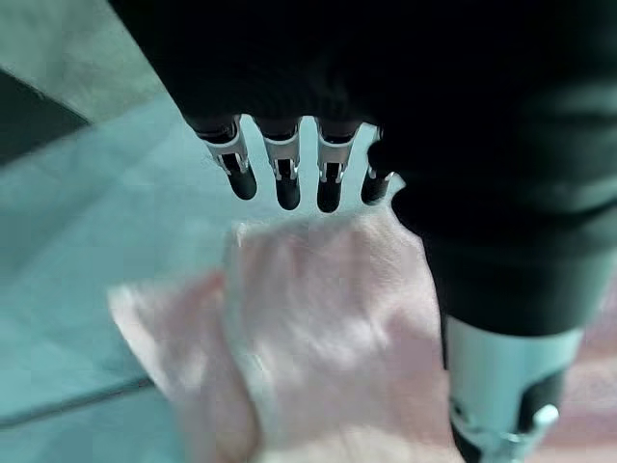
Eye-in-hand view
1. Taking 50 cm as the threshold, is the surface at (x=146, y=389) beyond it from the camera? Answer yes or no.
No
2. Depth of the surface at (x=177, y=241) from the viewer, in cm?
About 27.4 cm
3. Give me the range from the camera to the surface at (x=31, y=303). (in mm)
About 287 mm
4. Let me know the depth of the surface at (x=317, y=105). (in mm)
About 71 mm
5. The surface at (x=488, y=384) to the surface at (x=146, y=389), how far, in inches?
About 11.6 in
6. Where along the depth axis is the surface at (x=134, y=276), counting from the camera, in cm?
About 27.6 cm
